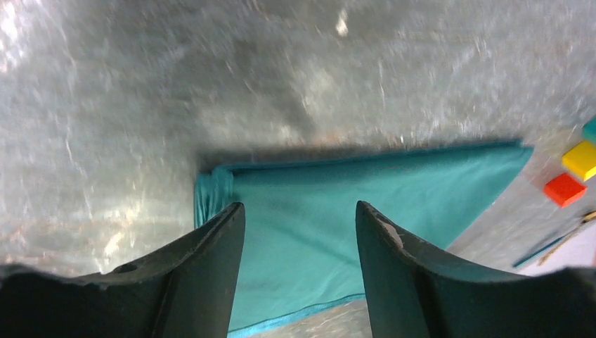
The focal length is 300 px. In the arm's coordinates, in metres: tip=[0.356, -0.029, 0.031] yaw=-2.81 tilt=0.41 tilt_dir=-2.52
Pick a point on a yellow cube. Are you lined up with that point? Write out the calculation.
Yellow cube: pixel (580, 158)
Where the gripper would land: (287, 186)
Error right in the picture ~ 0.292 m
Error up in the picture ~ -0.076 m (as if seen from straight overhead; perspective puts the point's pixel above the landing spot)
Picture right, in the arm's axes = (cos(yaw), sin(yaw)) = (cos(-2.81), sin(-2.81)) = (-0.946, -0.326)
Picture up, in the arm's axes = (-sin(yaw), cos(yaw)) = (0.326, -0.946)
Move = error right * picture right + error up * picture up = 0.292 * (-0.946, -0.326) + (-0.076) * (0.326, -0.946) = (-0.301, -0.023) m
Goal = tip + move = (0.356, -0.029) + (-0.301, -0.023) = (0.055, -0.052) m
Length of the move = sqrt((-0.301)**2 + (-0.023)**2) = 0.302 m
Lined up (within 0.02 m)? 0.302 >= 0.02, so no
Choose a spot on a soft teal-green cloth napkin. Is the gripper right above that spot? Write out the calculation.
Soft teal-green cloth napkin: pixel (431, 188)
Where the gripper would land: (287, 186)
Error right in the picture ~ 0.110 m
Error up in the picture ~ -0.047 m
Picture right, in the arm's axes = (cos(yaw), sin(yaw)) = (cos(-2.81), sin(-2.81)) = (-0.946, -0.326)
Picture up, in the arm's axes = (-sin(yaw), cos(yaw)) = (0.326, -0.946)
Move = error right * picture right + error up * picture up = 0.110 * (-0.946, -0.326) + (-0.047) * (0.326, -0.946) = (-0.119, 0.009) m
Goal = tip + move = (0.356, -0.029) + (-0.119, 0.009) = (0.237, -0.020) m
Length of the move = sqrt((-0.119)**2 + 0.009**2) = 0.119 m
Lined up (within 0.02 m)? 0.119 >= 0.02, so no
